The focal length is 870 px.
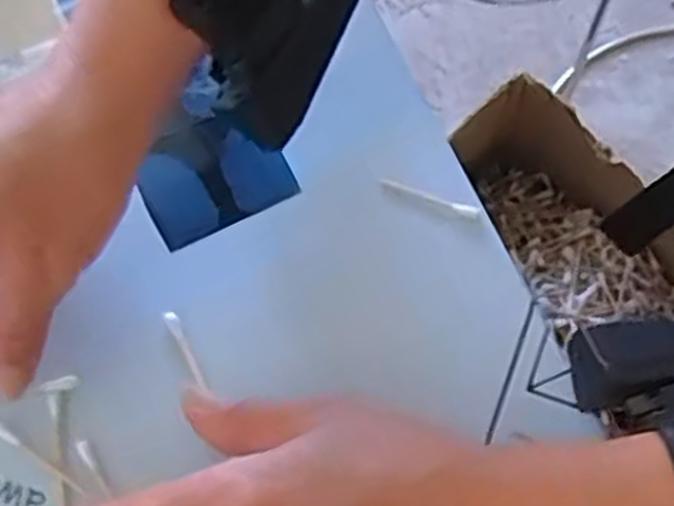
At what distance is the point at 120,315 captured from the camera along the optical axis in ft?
1.142

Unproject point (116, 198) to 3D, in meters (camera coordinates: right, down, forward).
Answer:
(-0.073, -0.017, 0.295)

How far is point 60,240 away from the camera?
0.953 ft

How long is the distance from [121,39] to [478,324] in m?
0.166

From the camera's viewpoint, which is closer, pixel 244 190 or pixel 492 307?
pixel 492 307

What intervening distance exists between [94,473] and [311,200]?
0.450 feet

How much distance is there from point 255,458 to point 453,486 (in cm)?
6.3

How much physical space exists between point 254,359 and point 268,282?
3.4 cm

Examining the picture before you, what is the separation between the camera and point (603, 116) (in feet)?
2.906

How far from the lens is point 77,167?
286 mm

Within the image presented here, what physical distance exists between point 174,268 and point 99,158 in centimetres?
7.7

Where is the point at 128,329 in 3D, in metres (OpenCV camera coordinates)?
(-0.081, 0.031, 0.346)

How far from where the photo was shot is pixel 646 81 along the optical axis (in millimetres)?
889

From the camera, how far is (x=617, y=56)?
0.893 meters

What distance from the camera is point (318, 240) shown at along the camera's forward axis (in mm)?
357

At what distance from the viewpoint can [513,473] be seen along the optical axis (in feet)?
0.883

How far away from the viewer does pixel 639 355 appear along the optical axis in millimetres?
296

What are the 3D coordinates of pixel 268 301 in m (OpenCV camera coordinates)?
(-0.027, 0.020, 0.350)

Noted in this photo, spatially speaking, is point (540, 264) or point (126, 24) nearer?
point (126, 24)

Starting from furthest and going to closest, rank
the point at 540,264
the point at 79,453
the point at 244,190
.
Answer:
the point at 540,264 > the point at 244,190 > the point at 79,453

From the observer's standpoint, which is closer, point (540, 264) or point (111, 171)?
point (111, 171)

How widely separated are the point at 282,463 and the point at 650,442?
0.118 meters

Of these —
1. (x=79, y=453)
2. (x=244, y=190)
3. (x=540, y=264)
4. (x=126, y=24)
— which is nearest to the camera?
(x=126, y=24)
